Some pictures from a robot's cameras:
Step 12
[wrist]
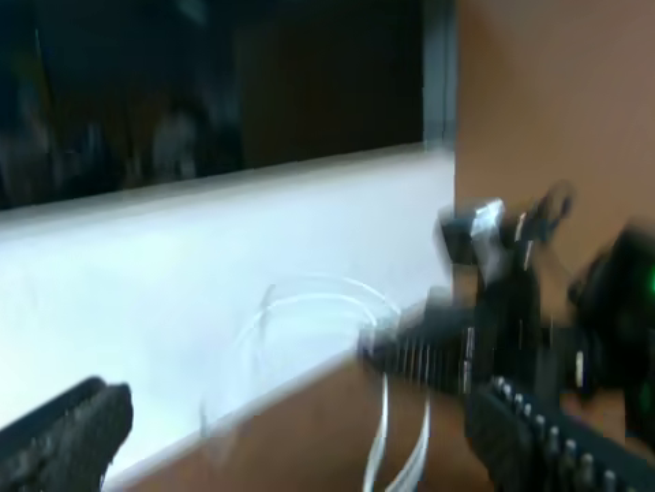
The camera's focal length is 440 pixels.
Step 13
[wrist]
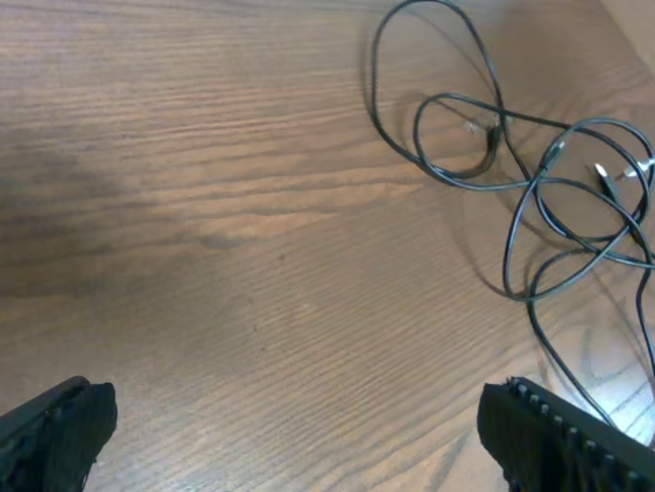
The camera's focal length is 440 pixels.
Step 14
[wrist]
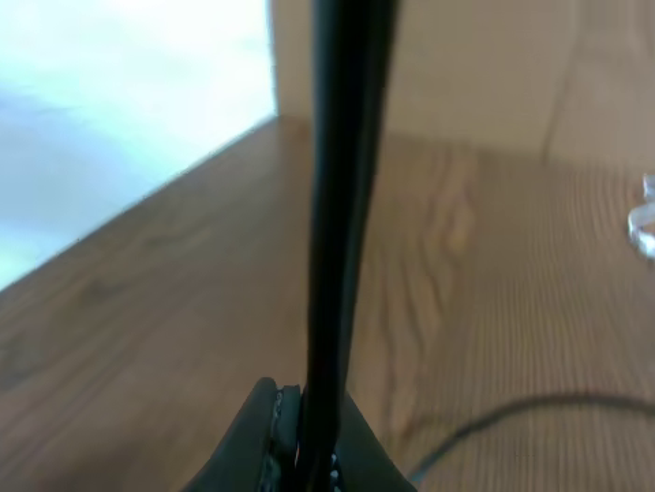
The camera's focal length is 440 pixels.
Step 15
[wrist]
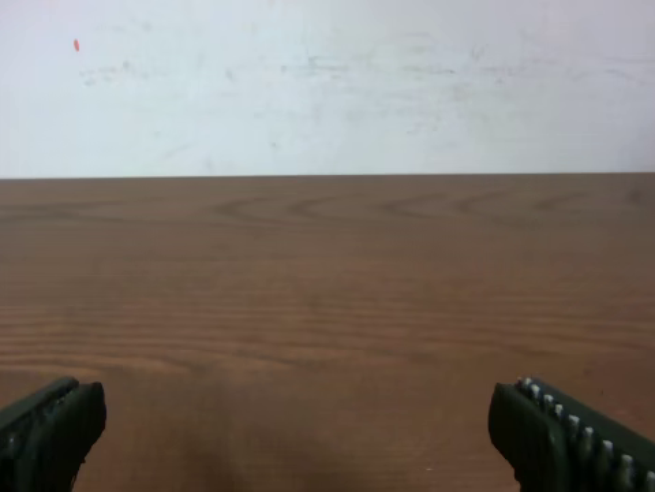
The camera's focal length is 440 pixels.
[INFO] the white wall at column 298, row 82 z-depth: 55.6 cm
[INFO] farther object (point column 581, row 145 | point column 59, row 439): point column 581, row 145
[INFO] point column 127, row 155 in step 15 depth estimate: 57.3 cm
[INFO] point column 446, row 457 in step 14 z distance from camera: 26.3 cm
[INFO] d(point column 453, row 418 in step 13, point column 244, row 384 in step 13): 15.6 cm
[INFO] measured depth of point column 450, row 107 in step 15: 59.8 cm
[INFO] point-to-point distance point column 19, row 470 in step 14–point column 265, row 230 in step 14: 28.3 cm
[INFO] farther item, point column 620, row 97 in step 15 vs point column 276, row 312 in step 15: point column 620, row 97 in step 15
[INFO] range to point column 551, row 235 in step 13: 46.0 cm
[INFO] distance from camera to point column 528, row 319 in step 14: 36.0 cm
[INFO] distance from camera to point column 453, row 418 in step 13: 31.8 cm
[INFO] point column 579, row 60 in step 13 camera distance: 65.9 cm
